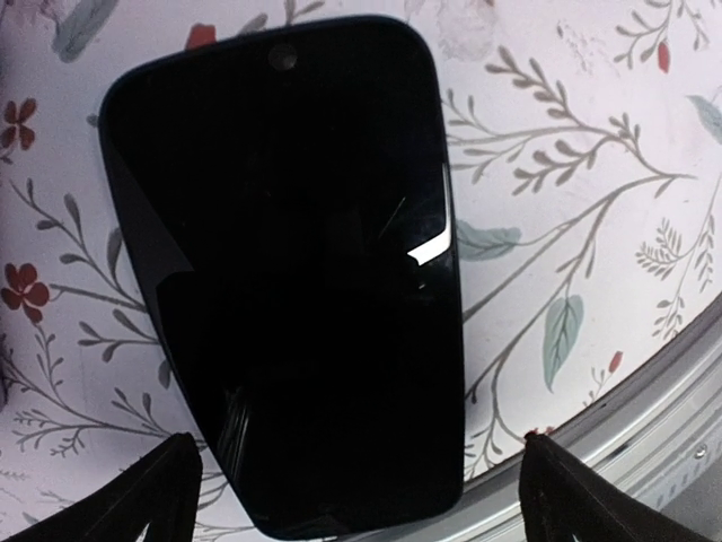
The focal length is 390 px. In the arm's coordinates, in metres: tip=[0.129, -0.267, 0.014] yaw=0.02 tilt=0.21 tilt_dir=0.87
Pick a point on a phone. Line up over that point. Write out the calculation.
Phone: at (276, 163)
Going straight down, the gripper lands at: (355, 441)
Offset right in the picture ≈ -0.015 m
Offset up in the picture ≈ 0.075 m
Picture right, in the arm's axes = (cos(yaw), sin(yaw)) = (cos(0.02), sin(0.02)) = (1.000, 0.020)
Picture up, in the arm's axes = (-sin(yaw), cos(yaw)) = (-0.020, 1.000)
Move = offset right · picture right + offset up · picture up = -0.015 · (1.000, 0.020) + 0.075 · (-0.020, 1.000) = (-0.017, 0.075) m
Goal = tip + move = (0.129, -0.267) + (-0.017, 0.075) = (0.112, -0.192) m
Distance to move = √((-0.017)² + 0.075²) = 0.077 m
Already lined up (within 0.02 m)? 0.077 ≥ 0.02, so no
